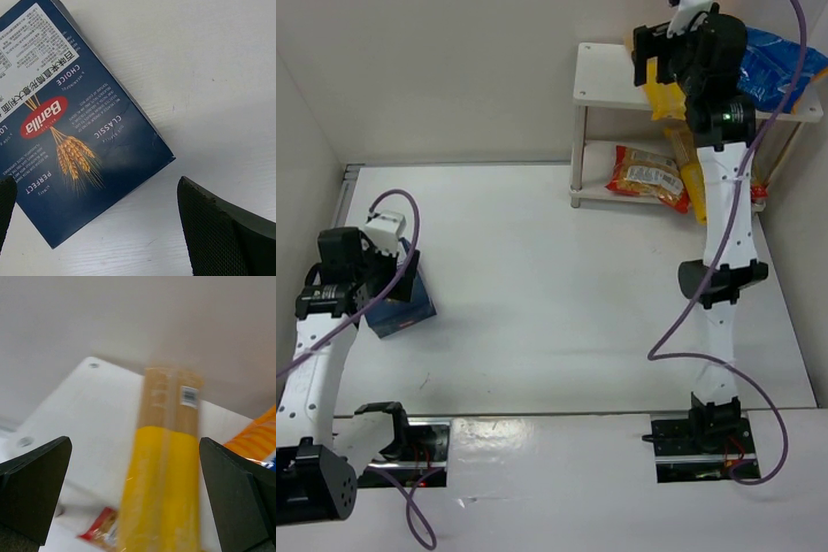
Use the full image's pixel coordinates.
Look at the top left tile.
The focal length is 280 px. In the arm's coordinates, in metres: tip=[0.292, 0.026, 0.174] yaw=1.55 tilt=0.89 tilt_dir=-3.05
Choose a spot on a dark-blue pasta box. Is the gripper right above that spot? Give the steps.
Dark-blue pasta box: at (53, 119)
Going straight down, the gripper lands at: (113, 169)
Error right in the picture ≈ -0.052 m
Error up in the picture ≈ 0.043 m
Picture right, in the arm's axes = (cos(yaw), sin(yaw)) = (cos(1.55), sin(1.55)) = (0.021, 1.000)
Picture up, in the arm's axes = (-sin(yaw), cos(yaw)) = (-1.000, 0.021)
Move = error right × picture right + error up × picture up = -0.052 × (0.021, 1.000) + 0.043 × (-1.000, 0.021) = (-0.044, -0.051) m
Target = tip + move = (0.292, 0.026) + (-0.044, -0.051) = (0.248, -0.025) m
Length of the move = √((-0.044)² + (-0.051)²) = 0.067 m
Lined up (within 0.02 m)? 0.067 ≥ 0.02, so no
